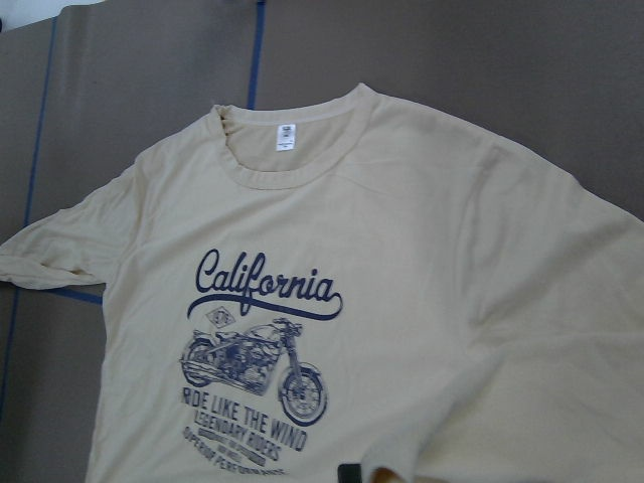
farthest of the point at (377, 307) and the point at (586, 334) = point at (377, 307)
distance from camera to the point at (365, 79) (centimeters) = 42.4
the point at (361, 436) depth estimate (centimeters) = 38.2
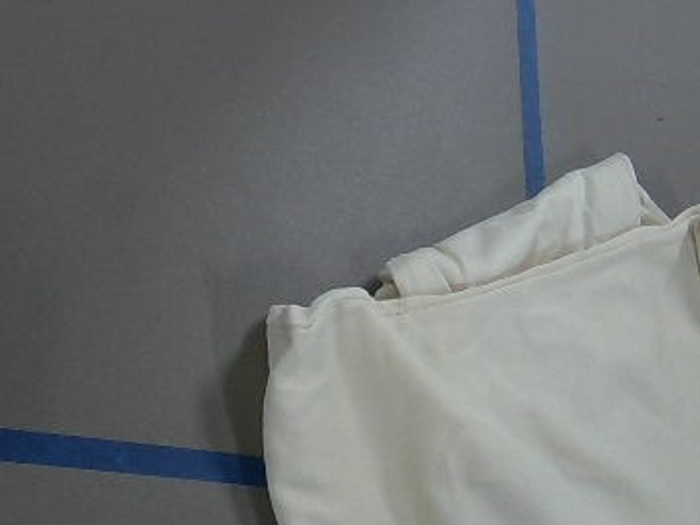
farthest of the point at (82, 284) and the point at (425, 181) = point at (425, 181)
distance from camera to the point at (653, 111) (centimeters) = 44.7
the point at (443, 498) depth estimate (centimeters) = 32.0
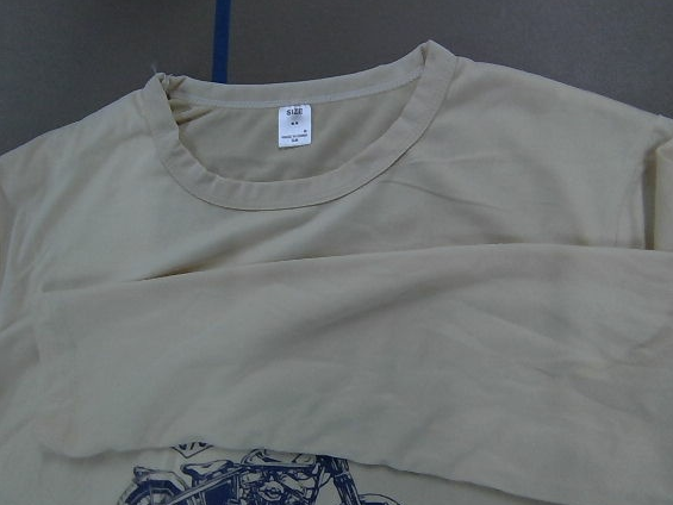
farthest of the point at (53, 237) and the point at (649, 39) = point at (53, 237)
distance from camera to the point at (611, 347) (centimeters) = 27.5
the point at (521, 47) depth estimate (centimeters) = 32.0
